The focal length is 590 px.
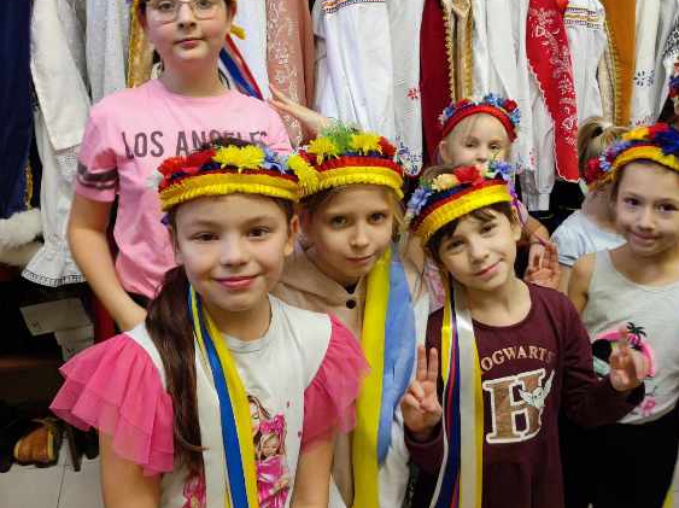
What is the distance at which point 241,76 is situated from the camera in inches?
59.9

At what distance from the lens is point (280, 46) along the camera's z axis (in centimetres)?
186

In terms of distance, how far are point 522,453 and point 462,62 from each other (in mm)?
1278

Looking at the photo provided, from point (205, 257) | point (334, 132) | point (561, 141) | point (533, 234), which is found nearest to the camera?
point (205, 257)

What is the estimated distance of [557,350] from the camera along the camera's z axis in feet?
4.12

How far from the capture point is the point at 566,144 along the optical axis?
80.9 inches

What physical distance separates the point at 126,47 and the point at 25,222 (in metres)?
0.61

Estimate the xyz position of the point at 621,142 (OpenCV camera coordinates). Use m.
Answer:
(0.68, -0.27, 1.37)

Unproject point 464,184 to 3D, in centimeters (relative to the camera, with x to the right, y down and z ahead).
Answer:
(26, -14, 119)

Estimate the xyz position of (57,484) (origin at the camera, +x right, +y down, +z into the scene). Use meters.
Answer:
(-1.03, 0.84, 2.27)

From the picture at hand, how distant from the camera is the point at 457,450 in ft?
3.99

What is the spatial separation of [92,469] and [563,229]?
1.94 m

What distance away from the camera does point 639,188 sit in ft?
4.26

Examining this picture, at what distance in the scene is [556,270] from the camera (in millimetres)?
1538

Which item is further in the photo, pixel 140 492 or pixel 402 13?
pixel 402 13

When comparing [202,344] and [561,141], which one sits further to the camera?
[561,141]

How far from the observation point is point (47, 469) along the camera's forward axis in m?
2.35

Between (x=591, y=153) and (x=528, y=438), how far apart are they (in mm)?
1096

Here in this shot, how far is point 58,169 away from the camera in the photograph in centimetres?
179

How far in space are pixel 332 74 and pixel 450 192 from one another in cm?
88

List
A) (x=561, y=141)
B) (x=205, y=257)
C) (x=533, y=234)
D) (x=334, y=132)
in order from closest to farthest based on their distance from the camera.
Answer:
1. (x=205, y=257)
2. (x=334, y=132)
3. (x=533, y=234)
4. (x=561, y=141)

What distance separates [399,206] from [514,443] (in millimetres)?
560

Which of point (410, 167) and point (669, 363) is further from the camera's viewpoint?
point (410, 167)
